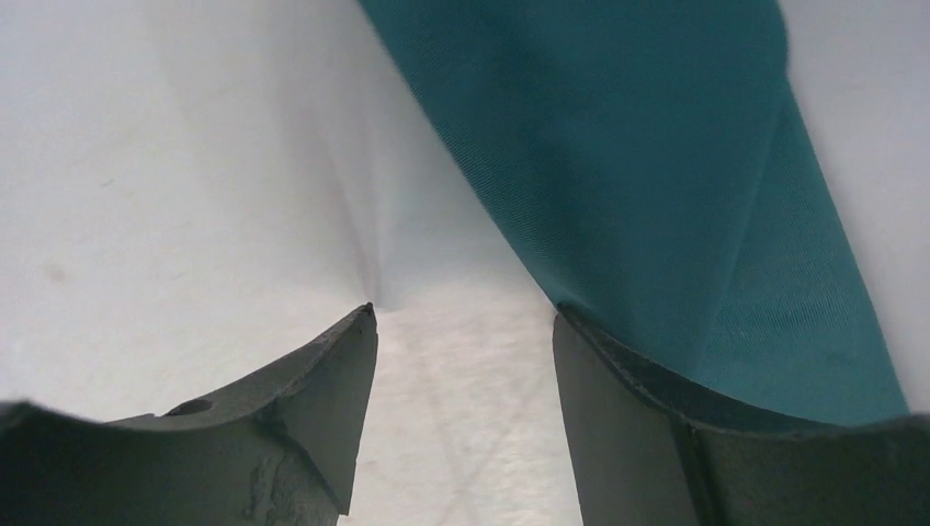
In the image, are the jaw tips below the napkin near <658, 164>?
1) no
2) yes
2) yes
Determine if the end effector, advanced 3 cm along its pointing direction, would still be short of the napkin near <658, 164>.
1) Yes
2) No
2) No
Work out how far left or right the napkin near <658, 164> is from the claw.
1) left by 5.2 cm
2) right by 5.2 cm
2) right by 5.2 cm
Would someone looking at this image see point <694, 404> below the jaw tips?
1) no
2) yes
2) yes
